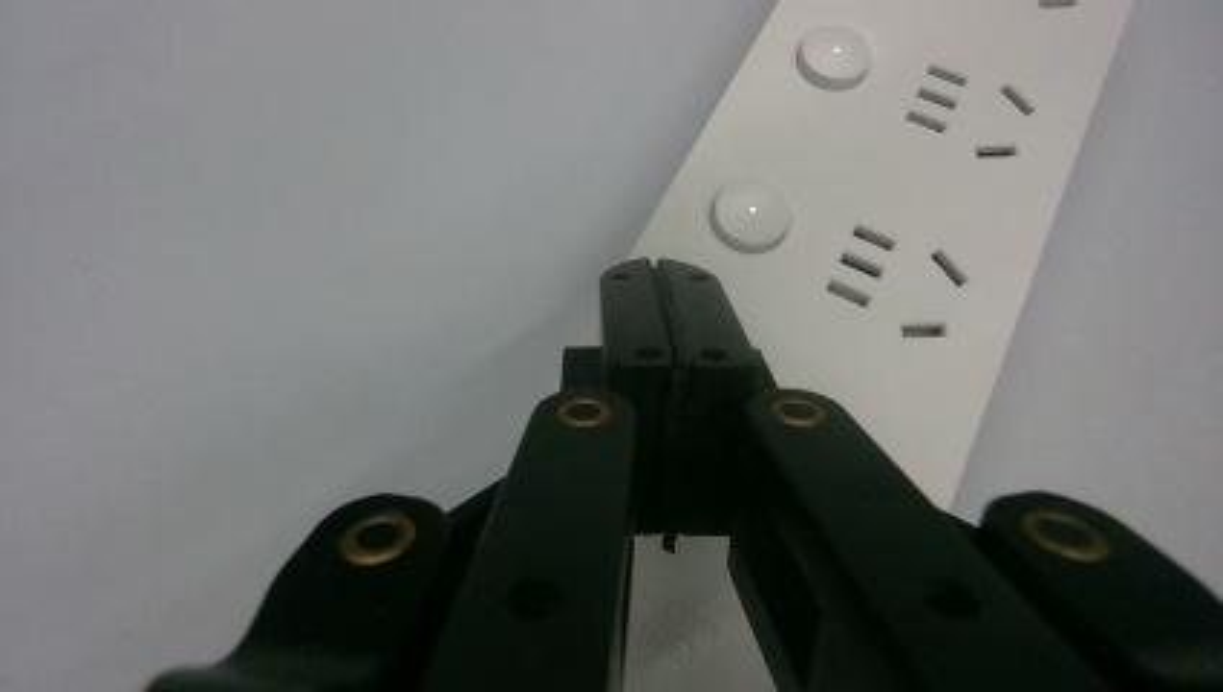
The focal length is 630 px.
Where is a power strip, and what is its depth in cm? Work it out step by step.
Position in the image: (861, 203)
Edges: (701, 133), (1040, 256)
Span in pixels = √((1040 - 701)² + (256 - 133)²) = 361 px
True span ≈ 6.8 cm
Distance from the camera = focal length × true span / span in pixels = 630 × 6.8 / 361 = 11.9 cm
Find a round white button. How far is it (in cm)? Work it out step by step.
Position in the image: (835, 53)
Edges: (800, 57), (869, 57)
Span in pixels = 869 - 800 = 69 px
True span ≈ 1.4 cm
Distance from the camera = focal length × true span / span in pixels = 630 × 1.4 / 69 = 12.8 cm
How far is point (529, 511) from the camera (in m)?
0.060
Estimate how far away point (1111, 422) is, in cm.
13.4
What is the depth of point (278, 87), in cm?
17.7
